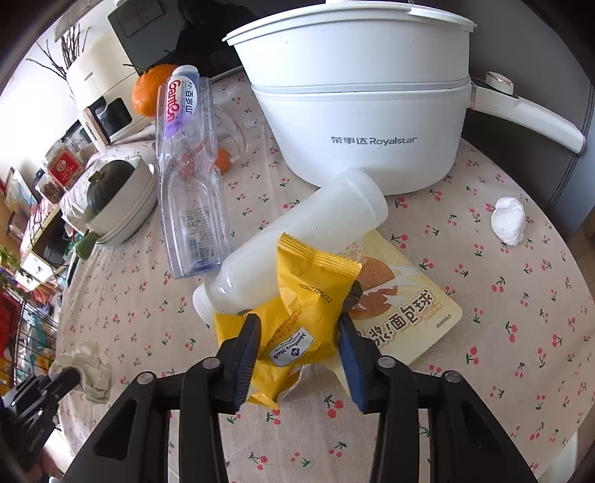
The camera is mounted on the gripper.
How far is the spot at (408, 90) from where the picture was taken?
Answer: 10.3 centimetres
the depth at the white electric pot at (357, 123)?
Answer: 13.4 centimetres
How far are the white electric pot at (357, 123) and the pale snack bag at (405, 320) from each other?
Answer: 13.6 centimetres
Compute the depth of the spot at (259, 379) in camera coordinates.
Answer: 11.6 centimetres
